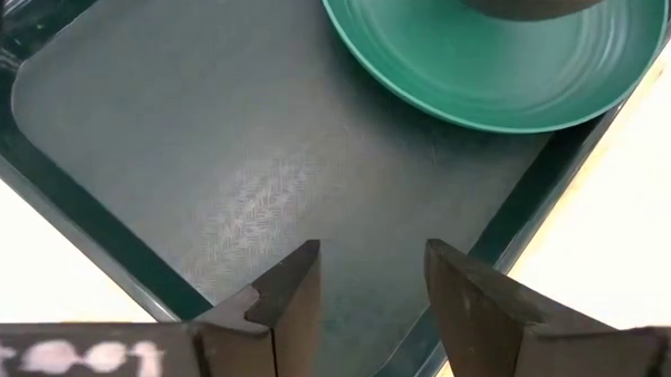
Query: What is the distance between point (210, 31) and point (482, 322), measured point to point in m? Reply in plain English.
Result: The actual distance between point (210, 31) and point (482, 322) is close to 0.269 m.
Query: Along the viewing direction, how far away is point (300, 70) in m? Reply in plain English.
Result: Point (300, 70) sits 0.262 m from the camera.
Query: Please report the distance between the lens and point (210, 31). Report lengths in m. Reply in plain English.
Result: The depth at point (210, 31) is 0.265 m.
